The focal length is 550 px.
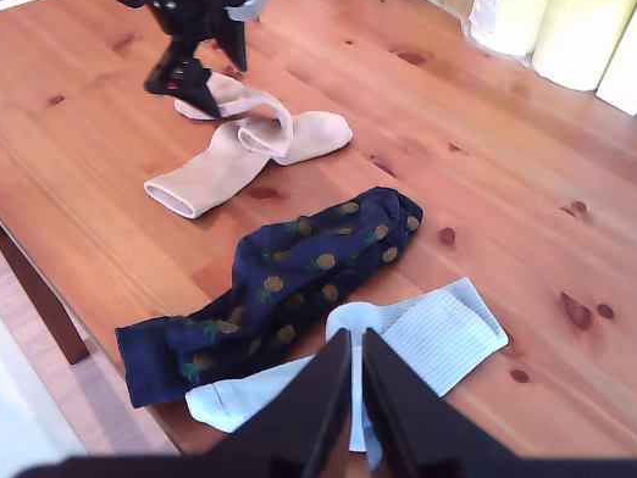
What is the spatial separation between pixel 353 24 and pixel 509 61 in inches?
8.95

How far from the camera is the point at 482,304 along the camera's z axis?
0.458m

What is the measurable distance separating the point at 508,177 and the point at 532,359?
0.219m

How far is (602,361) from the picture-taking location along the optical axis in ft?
1.430

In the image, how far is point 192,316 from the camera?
0.440 metres

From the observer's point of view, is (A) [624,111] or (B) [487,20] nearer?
(A) [624,111]

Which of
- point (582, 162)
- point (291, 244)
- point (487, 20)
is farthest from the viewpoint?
point (487, 20)

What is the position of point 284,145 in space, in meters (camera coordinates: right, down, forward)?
(-0.033, -0.093, 0.547)

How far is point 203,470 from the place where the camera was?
57 mm

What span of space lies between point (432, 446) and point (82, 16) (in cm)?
85.3

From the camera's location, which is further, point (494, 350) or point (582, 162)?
point (582, 162)

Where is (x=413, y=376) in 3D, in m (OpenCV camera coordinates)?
(0.018, 0.026, 0.104)

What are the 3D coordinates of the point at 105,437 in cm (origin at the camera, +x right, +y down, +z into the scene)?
(-42.3, 39.5, 113.8)

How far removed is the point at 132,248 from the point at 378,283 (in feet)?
0.732

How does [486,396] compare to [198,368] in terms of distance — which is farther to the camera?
[486,396]

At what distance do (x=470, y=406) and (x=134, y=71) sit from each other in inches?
21.89

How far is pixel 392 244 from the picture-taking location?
482 mm

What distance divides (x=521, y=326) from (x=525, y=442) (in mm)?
99

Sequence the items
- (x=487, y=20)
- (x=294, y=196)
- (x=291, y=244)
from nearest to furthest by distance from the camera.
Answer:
(x=291, y=244) → (x=294, y=196) → (x=487, y=20)

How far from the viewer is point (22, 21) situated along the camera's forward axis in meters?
0.770

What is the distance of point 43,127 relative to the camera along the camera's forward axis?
2.028 ft

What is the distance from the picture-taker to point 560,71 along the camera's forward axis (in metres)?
0.694

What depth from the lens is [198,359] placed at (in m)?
0.390
